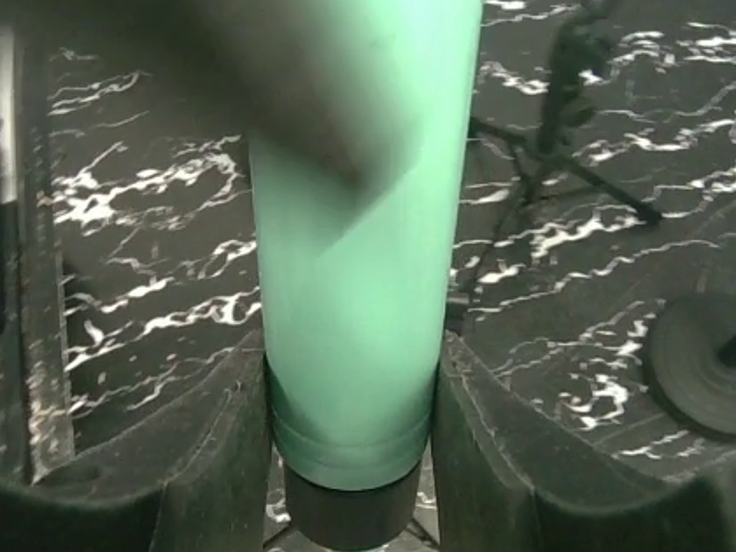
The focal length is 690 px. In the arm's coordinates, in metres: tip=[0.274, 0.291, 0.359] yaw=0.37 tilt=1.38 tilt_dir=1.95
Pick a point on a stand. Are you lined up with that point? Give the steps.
Stand: pixel (724, 368)
Spot straight below the gripper: (355, 348)
Gap right in the picture ≈ 0.235 m
Gap up in the picture ≈ 0.111 m (measured parallel to the ground, though from here the point appears below the landing spot)
Picture right, in the arm's axes = (cos(yaw), sin(yaw)) = (cos(0.37), sin(0.37)) = (0.932, 0.362)
Picture up, in the arm's axes = (-sin(yaw), cos(yaw)) = (-0.362, 0.932)
Move = gap right × picture right + gap up × picture up = 0.235 × (0.932, 0.362) + 0.111 × (-0.362, 0.932) = (0.179, 0.189) m
New position = tip + move = (0.274, 0.291) + (0.179, 0.189) = (0.453, 0.480) m
Distance to move = √(0.179² + 0.189²) = 0.260 m
Lined up (within 0.02 m)? 0.260 ≥ 0.02, so no
